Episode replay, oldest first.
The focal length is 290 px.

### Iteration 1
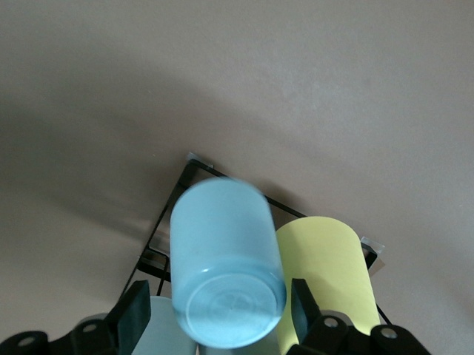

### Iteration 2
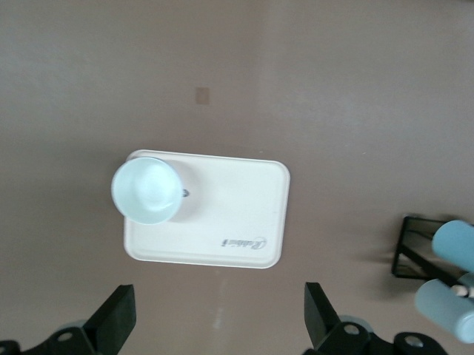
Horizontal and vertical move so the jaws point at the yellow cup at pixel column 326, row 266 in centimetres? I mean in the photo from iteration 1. right: 6.4 / up: 0.9
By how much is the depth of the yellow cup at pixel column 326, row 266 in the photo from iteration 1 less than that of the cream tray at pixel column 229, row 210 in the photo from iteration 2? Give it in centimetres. 38.4
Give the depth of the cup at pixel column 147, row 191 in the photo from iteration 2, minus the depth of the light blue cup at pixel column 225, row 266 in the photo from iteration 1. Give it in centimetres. 38.6
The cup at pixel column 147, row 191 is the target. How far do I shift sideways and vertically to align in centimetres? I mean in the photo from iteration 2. left: 15.9 / up: 1.1
